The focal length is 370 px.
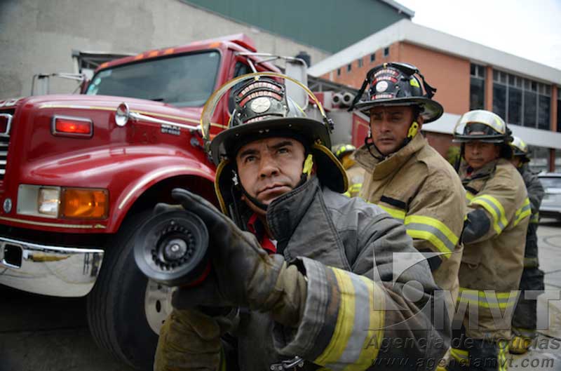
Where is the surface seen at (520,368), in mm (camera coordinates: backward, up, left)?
(-2939, -1457, -1911)

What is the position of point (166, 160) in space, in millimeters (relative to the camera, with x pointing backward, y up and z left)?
(-2734, 182, 844)

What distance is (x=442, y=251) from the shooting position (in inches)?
68.5

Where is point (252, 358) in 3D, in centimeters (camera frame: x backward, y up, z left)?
(-125, -59, 9)

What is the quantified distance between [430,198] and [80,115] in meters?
2.35

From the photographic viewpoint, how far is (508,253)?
2.74 metres

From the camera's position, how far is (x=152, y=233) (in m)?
0.86

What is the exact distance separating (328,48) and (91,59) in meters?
24.0

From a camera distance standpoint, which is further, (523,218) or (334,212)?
(523,218)

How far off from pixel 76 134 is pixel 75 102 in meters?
0.27

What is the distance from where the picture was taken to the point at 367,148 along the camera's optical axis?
244 cm

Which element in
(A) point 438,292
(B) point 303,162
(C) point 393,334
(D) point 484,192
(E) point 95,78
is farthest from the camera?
(E) point 95,78

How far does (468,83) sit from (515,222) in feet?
66.8

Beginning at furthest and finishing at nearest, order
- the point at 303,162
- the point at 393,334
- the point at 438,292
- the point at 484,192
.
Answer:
the point at 484,192 > the point at 303,162 > the point at 438,292 > the point at 393,334

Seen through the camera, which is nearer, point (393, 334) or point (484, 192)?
point (393, 334)

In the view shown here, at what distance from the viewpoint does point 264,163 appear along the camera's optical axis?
1.44 m

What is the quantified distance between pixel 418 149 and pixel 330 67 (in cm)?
2259

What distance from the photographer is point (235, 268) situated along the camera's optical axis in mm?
842

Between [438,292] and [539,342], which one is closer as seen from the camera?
[438,292]

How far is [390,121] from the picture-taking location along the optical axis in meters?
2.26

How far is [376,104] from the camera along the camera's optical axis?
221 centimetres

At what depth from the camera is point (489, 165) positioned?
9.91 ft

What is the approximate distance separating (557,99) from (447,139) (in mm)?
12168
